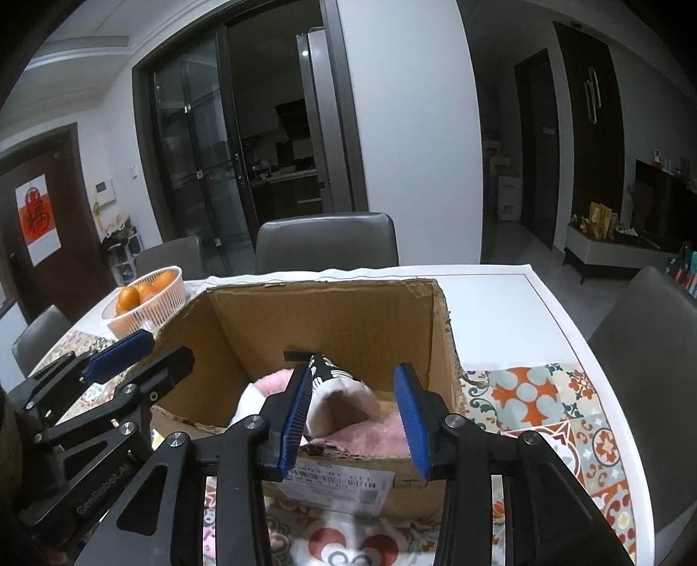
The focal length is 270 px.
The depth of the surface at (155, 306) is 464 mm.
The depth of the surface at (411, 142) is 1078 mm.
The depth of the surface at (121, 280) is 1642 mm.
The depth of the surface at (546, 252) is 2110 mm.
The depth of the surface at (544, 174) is 2041 mm.
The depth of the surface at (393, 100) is 978 mm.
